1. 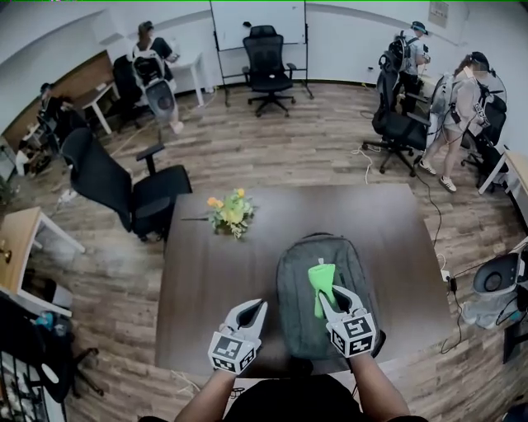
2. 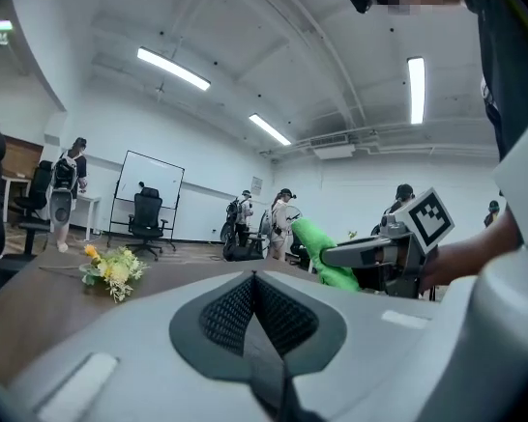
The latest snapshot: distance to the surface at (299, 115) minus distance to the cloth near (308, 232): 8.7 ft
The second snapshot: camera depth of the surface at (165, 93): 6.5 ft
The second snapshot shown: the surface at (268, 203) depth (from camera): 16.1 ft
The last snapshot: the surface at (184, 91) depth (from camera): 7.1 ft
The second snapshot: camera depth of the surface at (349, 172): 11.0 ft
